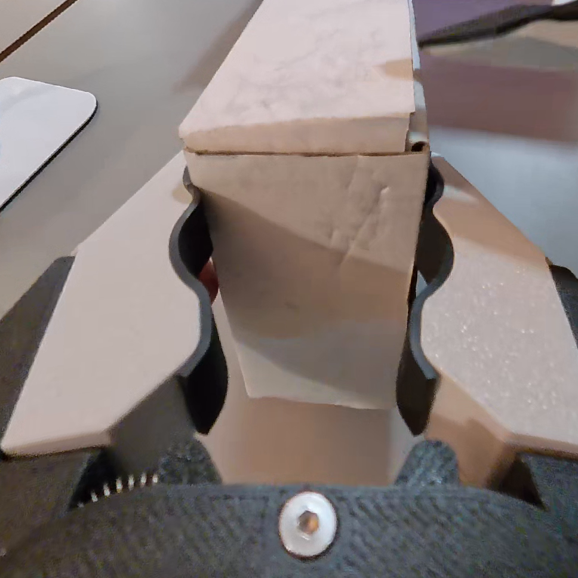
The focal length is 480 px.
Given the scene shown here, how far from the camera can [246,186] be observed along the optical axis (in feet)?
0.347

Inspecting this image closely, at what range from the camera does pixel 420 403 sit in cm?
7.8

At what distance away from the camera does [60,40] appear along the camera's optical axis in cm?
46.9

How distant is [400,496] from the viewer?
5.7cm

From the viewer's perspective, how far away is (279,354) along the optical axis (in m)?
0.153

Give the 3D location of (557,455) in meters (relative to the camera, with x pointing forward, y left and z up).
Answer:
(0.064, -0.034, -0.020)

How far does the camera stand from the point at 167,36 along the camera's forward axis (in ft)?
1.344

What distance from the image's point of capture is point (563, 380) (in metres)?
0.071

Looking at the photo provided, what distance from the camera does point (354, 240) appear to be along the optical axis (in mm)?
113

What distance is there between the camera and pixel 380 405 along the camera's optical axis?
16.8 cm

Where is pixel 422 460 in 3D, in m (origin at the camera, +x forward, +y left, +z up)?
(0.064, -0.017, -0.020)
